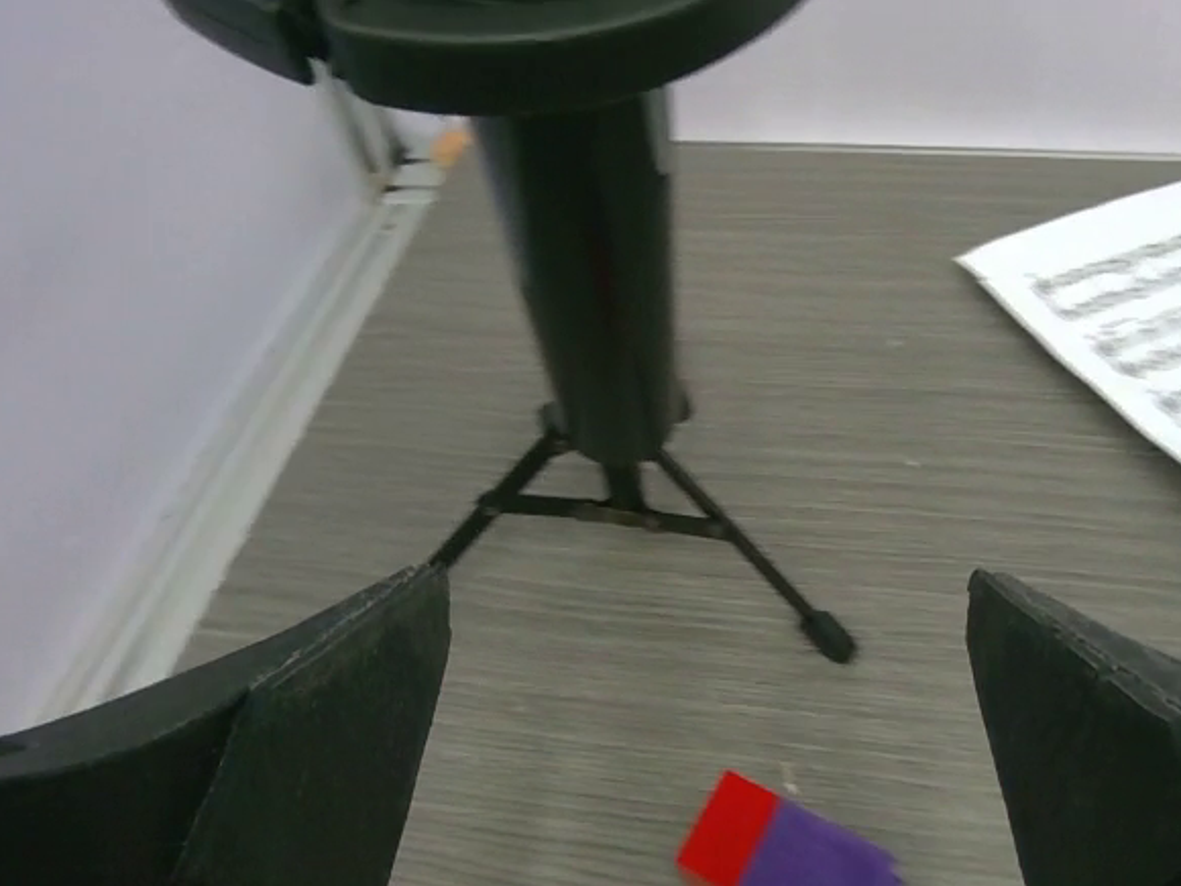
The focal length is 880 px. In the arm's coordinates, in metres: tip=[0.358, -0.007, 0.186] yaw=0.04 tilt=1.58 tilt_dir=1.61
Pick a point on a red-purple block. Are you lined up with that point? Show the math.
Red-purple block: at (793, 870)
Spot straight below the gripper: (744, 854)
Gap right in the image: about 0.014 m
Gap up in the image: about -0.005 m
Image right, in the arm's axes = (cos(yaw), sin(yaw)) = (cos(0.04), sin(0.04)) = (0.999, 0.040)
Image up, in the arm's axes = (-sin(yaw), cos(yaw)) = (-0.040, 0.999)
Move = gap right * image right + gap up * image up = 0.014 * (0.999, 0.040) + (-0.005) * (-0.040, 0.999) = (0.014, -0.004) m
Target = tip + move = (0.358, -0.007) + (0.014, -0.004) = (0.372, -0.011) m
Distance to move = sqrt(0.014^2 + (-0.004)^2) = 0.015 m
Lined up (within 0.02 m)? 0.015 < 0.02, so yes
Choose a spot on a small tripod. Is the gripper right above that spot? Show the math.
Small tripod: at (593, 259)
Spot straight below the gripper: (744, 854)
Gap right in the image: about -0.021 m
Gap up in the image: about 0.065 m
Image right, in the arm's axes = (cos(yaw), sin(yaw)) = (cos(0.04), sin(0.04)) = (0.999, 0.040)
Image up, in the arm's axes = (-sin(yaw), cos(yaw)) = (-0.040, 0.999)
Move = gap right * image right + gap up * image up = -0.021 * (0.999, 0.040) + 0.065 * (-0.040, 0.999) = (-0.024, 0.064) m
Target = tip + move = (0.358, -0.007) + (-0.024, 0.064) = (0.334, 0.057) m
Distance to move = sqrt((-0.024)^2 + 0.064^2) = 0.068 m
Lined up (within 0.02 m)? 0.068 >= 0.02, so no
